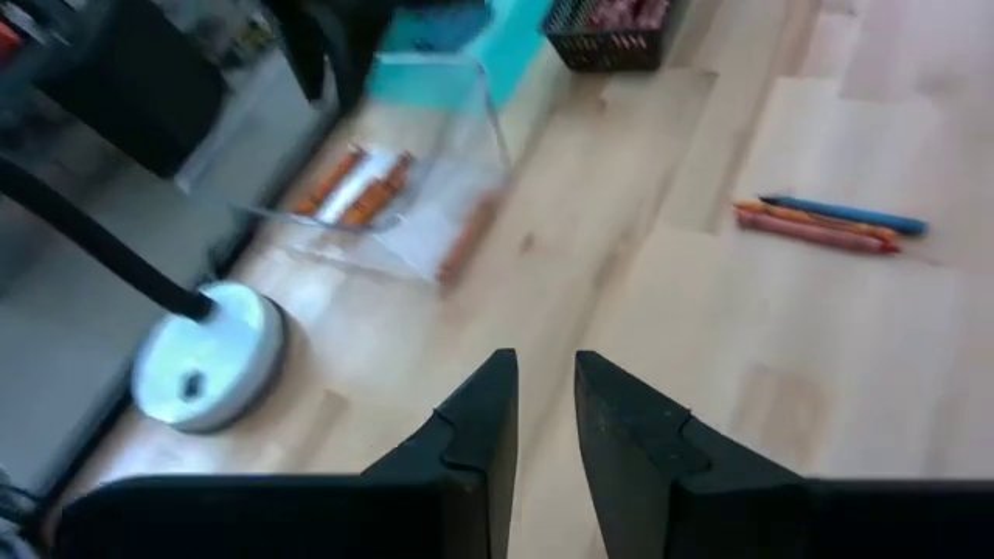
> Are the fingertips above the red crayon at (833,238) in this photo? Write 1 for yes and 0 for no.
0.
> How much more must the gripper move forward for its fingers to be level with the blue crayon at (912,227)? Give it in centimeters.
19.1cm forward.
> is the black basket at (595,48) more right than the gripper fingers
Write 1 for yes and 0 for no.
1
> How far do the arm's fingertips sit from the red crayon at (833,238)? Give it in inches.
11.0in in a straight line.
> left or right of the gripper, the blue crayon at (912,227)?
Should be right.
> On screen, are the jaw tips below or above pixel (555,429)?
The jaw tips appear above pixel (555,429) in the camera image.
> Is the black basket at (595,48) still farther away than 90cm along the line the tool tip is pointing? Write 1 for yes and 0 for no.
0
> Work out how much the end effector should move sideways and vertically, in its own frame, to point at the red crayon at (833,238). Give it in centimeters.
The gripper should go 19.3cm right and 2.3cm down.
